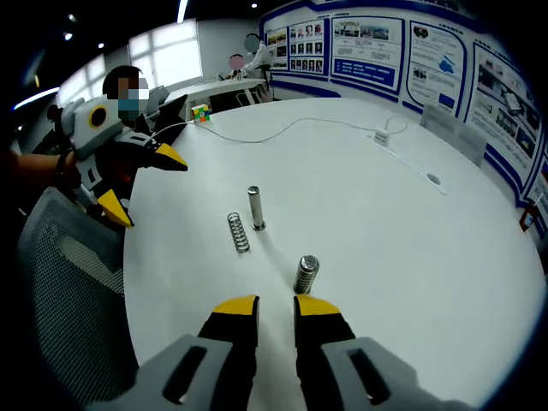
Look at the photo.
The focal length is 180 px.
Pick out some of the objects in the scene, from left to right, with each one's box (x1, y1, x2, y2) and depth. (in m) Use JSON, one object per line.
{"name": "colorful puzzle cube", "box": [192, 104, 211, 122], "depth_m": 0.532}
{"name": "metal spring", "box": [227, 212, 250, 253], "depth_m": 0.199}
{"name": "silver metal pin", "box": [247, 186, 265, 231], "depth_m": 0.175}
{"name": "metal spring", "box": [294, 271, 316, 294], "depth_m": 0.139}
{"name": "metal bolt with spring", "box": [294, 255, 319, 294], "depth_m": 0.121}

